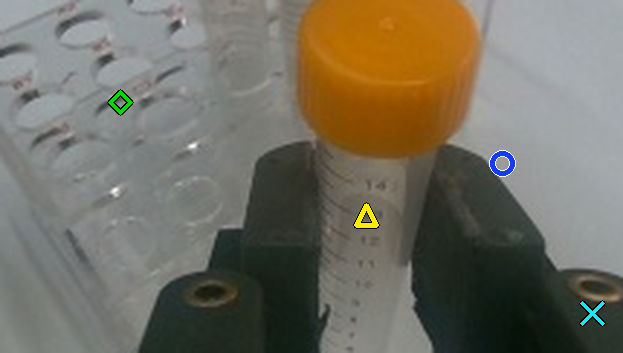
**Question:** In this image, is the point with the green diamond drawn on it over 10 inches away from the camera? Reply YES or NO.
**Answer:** NO.

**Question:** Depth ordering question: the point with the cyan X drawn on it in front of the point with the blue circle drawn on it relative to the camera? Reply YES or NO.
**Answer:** YES.

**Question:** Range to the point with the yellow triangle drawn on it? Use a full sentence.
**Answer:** Relative to the camera, the point with the yellow triangle drawn on it sits at a depth of 3.1 inches.

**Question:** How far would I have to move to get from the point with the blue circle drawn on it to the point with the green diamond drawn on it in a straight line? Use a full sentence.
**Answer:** As the crow flies, the point with the blue circle drawn on it to the point with the green diamond drawn on it is 5.6 inches.

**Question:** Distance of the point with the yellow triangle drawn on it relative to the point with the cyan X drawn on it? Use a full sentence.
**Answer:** The Euclidean distance from the point with the cyan X drawn on it to the point with the yellow triangle drawn on it measures 1.1 inches.

